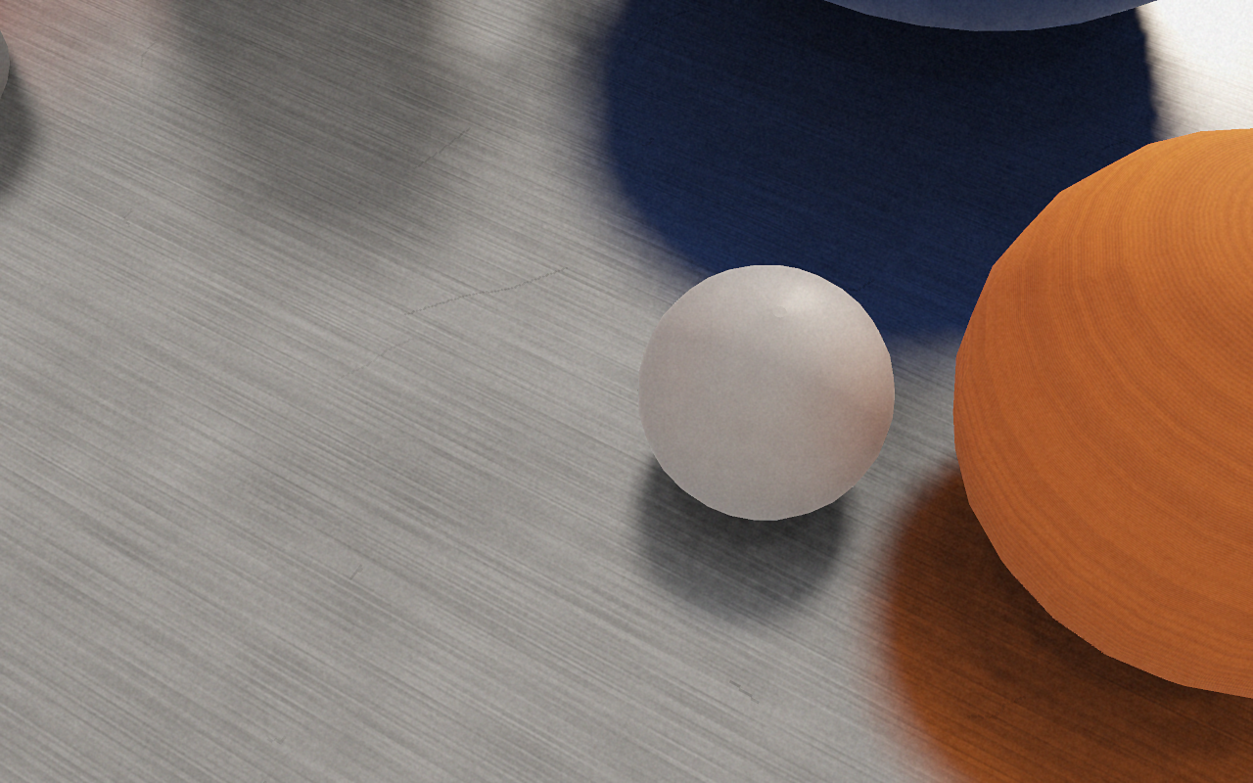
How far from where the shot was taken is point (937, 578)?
0.680 ft

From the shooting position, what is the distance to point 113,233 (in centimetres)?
24.6

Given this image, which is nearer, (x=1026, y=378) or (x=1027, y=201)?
(x=1026, y=378)

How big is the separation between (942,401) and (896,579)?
1.46 inches

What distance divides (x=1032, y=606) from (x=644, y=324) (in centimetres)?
8.2

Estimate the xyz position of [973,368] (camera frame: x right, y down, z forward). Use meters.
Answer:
(0.048, -0.003, 0.178)

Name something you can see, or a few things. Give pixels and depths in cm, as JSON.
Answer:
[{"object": "ball", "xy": [765, 391], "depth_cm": 18.3}]

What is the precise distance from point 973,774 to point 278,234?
0.156 meters

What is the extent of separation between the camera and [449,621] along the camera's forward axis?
201 millimetres

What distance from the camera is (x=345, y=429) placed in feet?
0.727

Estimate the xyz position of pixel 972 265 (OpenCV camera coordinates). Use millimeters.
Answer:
(66, -24, 246)

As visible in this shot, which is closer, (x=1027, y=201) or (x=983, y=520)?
(x=983, y=520)

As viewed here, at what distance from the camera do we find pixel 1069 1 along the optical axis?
9.40 inches

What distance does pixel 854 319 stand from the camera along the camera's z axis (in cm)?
19.1

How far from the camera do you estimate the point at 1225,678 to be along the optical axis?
0.166 metres

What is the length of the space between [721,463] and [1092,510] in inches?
2.05

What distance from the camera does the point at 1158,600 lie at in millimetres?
159
